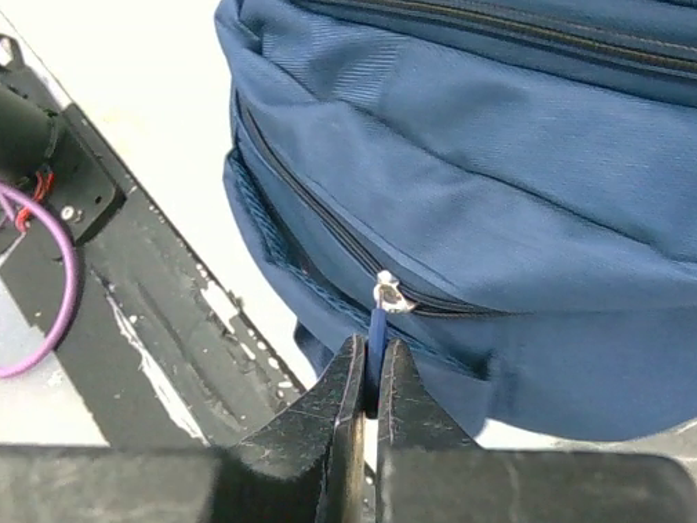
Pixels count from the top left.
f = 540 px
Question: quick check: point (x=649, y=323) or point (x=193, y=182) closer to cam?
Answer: Point (x=649, y=323)

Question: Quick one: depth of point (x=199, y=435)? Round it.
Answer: 32 centimetres

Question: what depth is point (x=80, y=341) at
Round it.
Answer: 38 centimetres

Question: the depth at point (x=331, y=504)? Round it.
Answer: 6 centimetres

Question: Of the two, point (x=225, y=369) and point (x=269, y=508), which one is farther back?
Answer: Point (x=225, y=369)

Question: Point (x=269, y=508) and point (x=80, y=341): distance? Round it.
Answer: 38 centimetres

